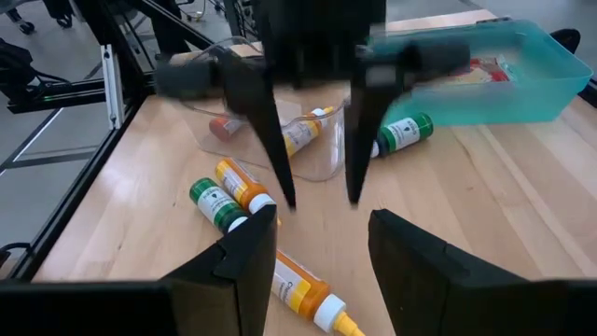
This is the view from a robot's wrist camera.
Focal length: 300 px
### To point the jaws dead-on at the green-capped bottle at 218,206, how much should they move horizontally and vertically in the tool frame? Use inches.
3.8 in left; 4.0 in down

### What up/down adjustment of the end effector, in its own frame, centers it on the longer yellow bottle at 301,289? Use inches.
5.1 in down

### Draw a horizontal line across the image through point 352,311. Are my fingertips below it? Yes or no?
no

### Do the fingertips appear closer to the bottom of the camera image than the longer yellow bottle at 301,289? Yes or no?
no

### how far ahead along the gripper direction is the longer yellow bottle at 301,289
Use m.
0.104 m

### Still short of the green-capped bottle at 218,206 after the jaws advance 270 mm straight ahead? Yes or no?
no

